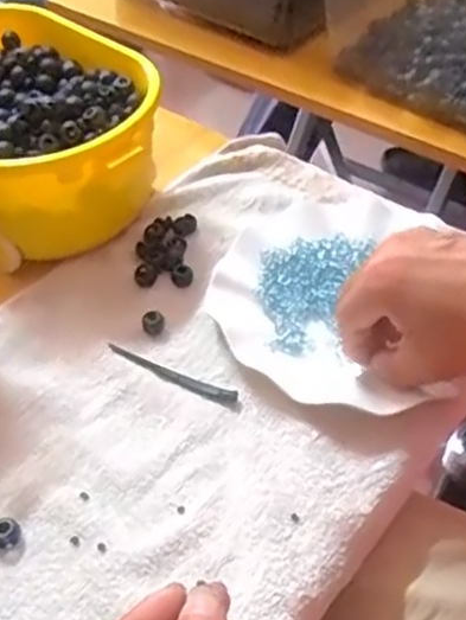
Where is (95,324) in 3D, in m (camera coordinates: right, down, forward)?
(-0.093, 0.010, 0.504)

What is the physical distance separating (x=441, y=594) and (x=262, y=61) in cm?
52.7

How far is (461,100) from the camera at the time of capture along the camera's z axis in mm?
657

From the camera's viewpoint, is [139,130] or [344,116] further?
[344,116]

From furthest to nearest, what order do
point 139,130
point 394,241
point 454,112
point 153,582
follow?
point 454,112 > point 139,130 > point 394,241 > point 153,582

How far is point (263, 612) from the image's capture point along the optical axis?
375mm

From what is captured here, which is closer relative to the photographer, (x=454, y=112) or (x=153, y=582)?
(x=153, y=582)

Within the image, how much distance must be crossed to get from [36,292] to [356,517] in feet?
0.882

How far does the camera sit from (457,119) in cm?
66.3

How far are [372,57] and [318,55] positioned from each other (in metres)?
0.054

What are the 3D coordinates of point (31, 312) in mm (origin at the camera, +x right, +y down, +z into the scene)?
(-140, 2, 514)

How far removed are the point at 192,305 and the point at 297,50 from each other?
0.340 m

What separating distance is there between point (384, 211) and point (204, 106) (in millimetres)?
889

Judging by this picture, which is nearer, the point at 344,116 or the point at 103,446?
the point at 103,446

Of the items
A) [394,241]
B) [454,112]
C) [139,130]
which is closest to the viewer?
[394,241]

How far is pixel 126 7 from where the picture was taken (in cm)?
84.0

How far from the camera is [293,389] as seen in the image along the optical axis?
1.468ft

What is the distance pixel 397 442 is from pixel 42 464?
0.697 ft

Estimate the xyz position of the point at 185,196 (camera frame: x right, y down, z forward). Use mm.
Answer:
(-37, -89, 589)

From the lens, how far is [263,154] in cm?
63.1

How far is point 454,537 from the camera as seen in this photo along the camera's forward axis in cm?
47.0

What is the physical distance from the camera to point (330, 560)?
39.7 cm

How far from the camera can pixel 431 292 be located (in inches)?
15.85
